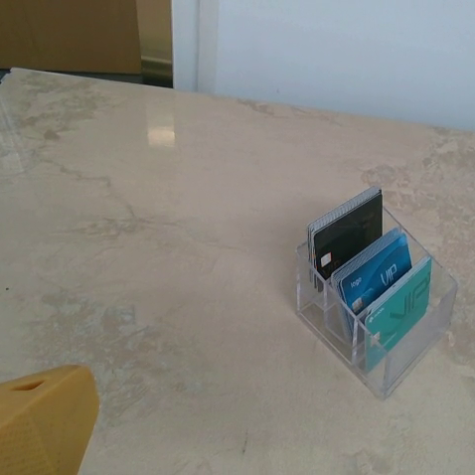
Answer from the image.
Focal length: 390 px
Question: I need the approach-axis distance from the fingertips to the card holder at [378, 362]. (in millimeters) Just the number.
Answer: 149

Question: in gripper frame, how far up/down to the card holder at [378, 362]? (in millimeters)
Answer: 139 down

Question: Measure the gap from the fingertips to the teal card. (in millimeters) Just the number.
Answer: 226

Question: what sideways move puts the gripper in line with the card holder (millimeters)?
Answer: 71 right

